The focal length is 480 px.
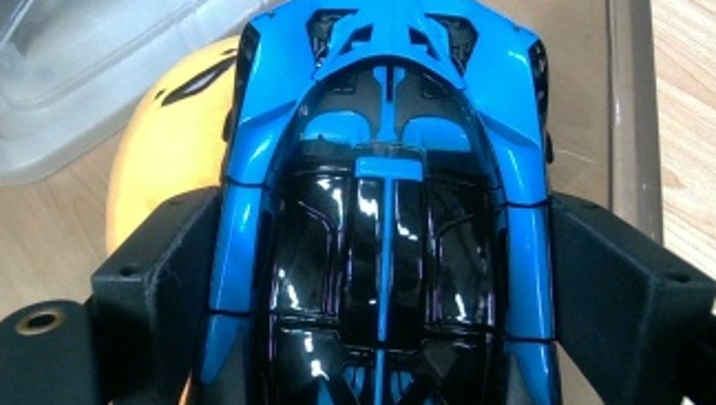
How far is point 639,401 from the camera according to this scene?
0.069m

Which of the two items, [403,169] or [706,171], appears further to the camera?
[706,171]

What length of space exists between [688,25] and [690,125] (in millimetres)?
69

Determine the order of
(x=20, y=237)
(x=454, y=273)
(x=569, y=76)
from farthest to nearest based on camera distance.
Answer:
(x=569, y=76)
(x=20, y=237)
(x=454, y=273)

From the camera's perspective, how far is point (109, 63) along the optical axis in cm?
27.2

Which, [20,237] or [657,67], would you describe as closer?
[20,237]

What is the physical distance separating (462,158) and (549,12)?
25.1 centimetres

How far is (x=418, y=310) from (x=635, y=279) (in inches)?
1.16

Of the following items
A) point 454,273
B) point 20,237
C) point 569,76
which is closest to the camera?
point 454,273

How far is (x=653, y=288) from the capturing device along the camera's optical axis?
0.065 m

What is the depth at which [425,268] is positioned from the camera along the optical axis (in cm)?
7.5

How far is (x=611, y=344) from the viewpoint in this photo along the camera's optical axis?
0.072 m

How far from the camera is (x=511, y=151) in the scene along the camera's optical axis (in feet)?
0.274

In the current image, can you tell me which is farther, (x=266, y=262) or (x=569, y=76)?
(x=569, y=76)

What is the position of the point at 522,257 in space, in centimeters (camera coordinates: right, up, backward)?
(2.6, -0.9, -7.9)

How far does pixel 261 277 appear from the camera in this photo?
0.076 m

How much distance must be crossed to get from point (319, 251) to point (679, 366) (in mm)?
53

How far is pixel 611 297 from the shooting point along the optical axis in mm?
72

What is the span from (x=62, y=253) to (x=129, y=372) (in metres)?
0.202

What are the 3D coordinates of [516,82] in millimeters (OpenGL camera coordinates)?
(28, 21, -87)

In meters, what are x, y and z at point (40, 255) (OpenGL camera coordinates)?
(-0.157, -0.026, -0.226)

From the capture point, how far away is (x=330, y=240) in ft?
0.250
